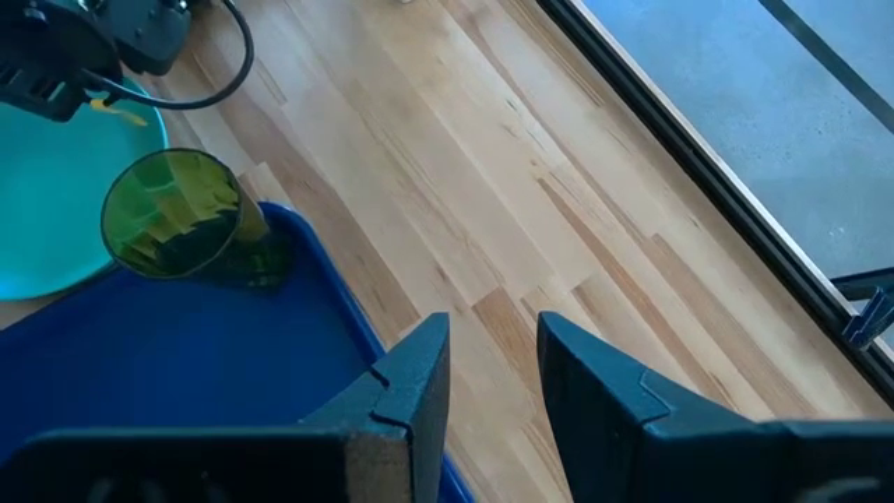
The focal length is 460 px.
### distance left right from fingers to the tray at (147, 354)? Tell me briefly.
30.1 centimeters to the left, more or less.

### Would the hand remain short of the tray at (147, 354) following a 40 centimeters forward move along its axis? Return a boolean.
False

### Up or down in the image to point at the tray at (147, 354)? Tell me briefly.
The gripper should go down.

